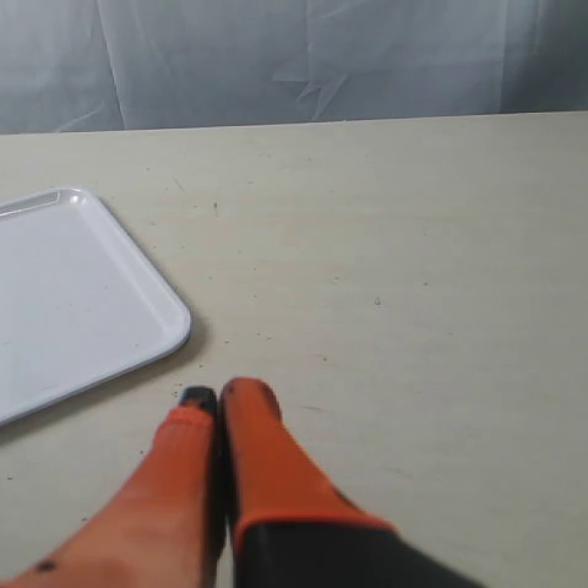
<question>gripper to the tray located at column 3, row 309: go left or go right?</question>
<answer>Left</answer>
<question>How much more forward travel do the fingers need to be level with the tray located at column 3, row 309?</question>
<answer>11.2 in</answer>
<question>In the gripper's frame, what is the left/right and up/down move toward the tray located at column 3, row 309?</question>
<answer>Left 5.7 in and down 3.9 in</answer>
